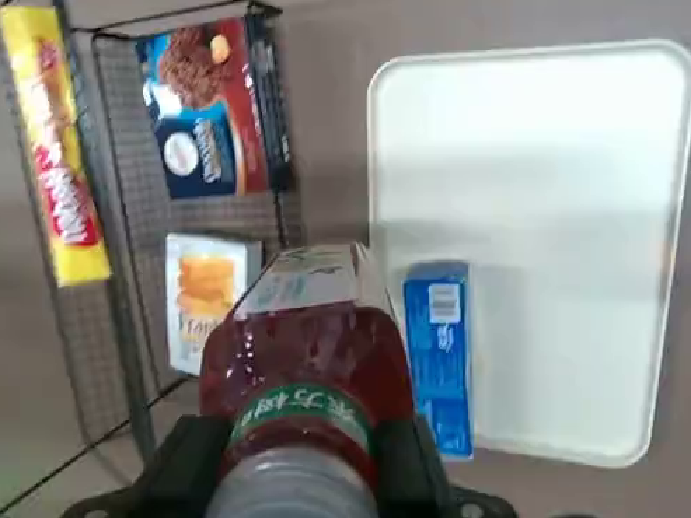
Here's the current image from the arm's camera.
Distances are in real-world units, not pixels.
[request] The point at column 423, row 388 to the point at column 565, row 336, how far?
[reply] 5.6 inches
[request] how far away is the point at column 644, row 102 from the camera in this shot
[reply] 17.4 inches
[request] Tell me the distance between the camera and the point at column 471, row 480.
[reply] 22.7 inches
[request] Give me the depth of the point at column 423, row 388.
[reply] 19.9 inches
[request] Distance between the point at column 32, row 238 and the point at column 471, row 480 please
[reply] 24.6 inches
